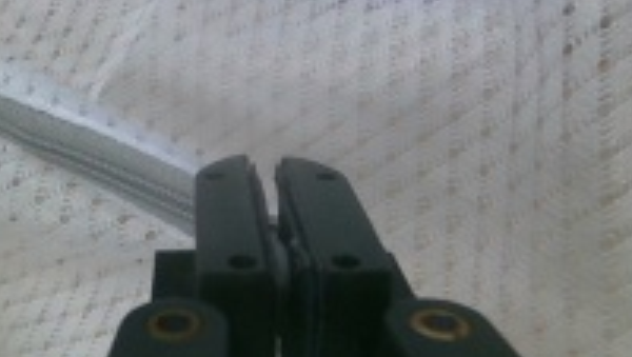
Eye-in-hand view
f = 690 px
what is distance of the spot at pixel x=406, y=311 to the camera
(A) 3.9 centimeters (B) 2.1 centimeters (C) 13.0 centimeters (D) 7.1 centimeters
(D) 7.1 centimeters
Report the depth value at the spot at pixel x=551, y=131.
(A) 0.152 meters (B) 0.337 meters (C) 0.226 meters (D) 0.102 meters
(A) 0.152 meters
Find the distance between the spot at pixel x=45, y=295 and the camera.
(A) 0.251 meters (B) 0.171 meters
(B) 0.171 meters
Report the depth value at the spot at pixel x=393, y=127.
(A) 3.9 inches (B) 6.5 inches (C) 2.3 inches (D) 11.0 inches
(B) 6.5 inches
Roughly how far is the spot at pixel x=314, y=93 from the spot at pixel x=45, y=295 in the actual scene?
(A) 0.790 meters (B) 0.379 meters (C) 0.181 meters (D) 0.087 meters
(D) 0.087 meters
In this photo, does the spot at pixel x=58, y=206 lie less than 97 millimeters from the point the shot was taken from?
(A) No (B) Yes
(A) No
